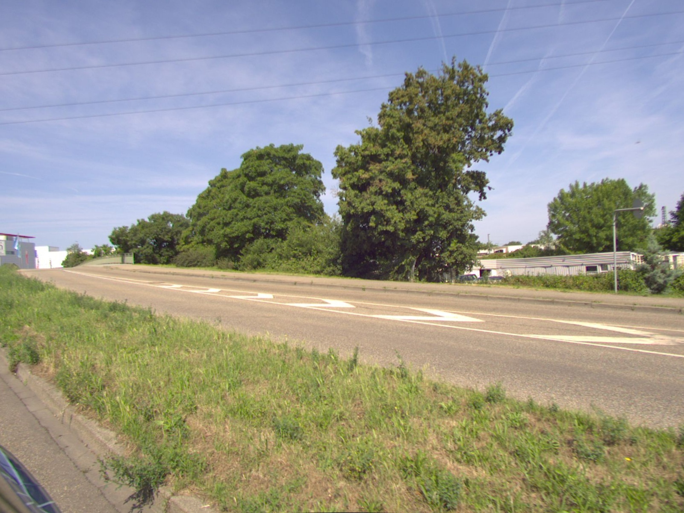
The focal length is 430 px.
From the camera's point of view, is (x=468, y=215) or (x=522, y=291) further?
(x=468, y=215)

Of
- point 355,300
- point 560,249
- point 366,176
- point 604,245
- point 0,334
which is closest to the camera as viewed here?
point 0,334

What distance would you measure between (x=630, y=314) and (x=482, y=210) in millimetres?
10807

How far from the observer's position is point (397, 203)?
21.2 m

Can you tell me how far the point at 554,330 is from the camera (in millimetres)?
7755

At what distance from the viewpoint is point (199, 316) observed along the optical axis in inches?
357

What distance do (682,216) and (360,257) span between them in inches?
2707

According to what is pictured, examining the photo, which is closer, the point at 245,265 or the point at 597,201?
the point at 245,265

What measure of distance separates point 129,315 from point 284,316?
3.02 m

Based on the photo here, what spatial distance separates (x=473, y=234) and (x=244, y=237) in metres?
17.7

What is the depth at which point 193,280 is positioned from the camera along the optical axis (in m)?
21.7

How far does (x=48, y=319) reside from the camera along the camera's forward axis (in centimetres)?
820

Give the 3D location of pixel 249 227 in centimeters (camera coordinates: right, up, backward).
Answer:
(-692, 214, -3206)

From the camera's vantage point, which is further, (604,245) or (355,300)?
(604,245)

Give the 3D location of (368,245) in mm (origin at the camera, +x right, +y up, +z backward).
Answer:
(1364, 563, -22027)

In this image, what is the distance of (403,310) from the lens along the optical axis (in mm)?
10695

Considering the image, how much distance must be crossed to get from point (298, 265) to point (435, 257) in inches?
323

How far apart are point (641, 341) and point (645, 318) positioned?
12.3ft

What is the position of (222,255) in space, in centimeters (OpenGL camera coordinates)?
(-991, 12, -3555)

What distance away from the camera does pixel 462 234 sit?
891 inches

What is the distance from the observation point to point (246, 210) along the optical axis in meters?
32.9

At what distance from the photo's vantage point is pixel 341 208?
2439 cm

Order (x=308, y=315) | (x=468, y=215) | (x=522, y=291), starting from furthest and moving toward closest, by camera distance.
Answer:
(x=468, y=215) → (x=522, y=291) → (x=308, y=315)
